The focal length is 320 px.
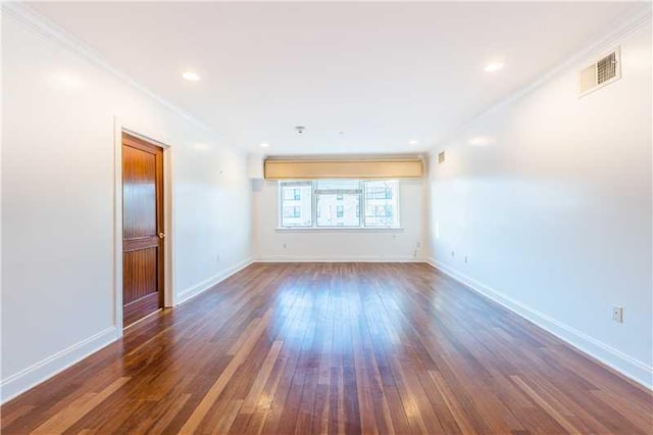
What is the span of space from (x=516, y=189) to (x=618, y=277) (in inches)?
57.3

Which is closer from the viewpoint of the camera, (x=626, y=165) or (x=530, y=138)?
(x=626, y=165)

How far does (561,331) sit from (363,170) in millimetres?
4951

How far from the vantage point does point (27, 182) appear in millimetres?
2088

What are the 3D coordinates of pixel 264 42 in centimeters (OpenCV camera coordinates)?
(-47, -134, 244)

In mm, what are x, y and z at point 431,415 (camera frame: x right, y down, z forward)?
(584, 1102, 1777)

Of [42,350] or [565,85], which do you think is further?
[565,85]

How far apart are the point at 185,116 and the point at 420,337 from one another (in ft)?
12.5

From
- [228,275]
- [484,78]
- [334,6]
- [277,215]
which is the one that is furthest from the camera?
[277,215]

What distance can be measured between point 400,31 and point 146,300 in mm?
3613

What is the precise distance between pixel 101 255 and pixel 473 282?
4587 mm

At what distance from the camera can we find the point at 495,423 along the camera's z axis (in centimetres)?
170

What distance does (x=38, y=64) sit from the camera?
2182 mm

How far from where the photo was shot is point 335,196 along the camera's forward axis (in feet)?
24.8

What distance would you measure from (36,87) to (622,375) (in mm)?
4456

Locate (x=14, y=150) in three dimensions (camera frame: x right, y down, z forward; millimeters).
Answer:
(-1977, -424, 2020)

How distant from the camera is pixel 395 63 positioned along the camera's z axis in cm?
279

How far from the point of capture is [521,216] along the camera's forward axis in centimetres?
345

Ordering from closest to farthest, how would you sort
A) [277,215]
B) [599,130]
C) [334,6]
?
[334,6], [599,130], [277,215]

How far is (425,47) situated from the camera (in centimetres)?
252

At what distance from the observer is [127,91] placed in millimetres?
3062

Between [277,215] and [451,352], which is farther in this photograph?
[277,215]

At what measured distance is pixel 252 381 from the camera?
2.14 m
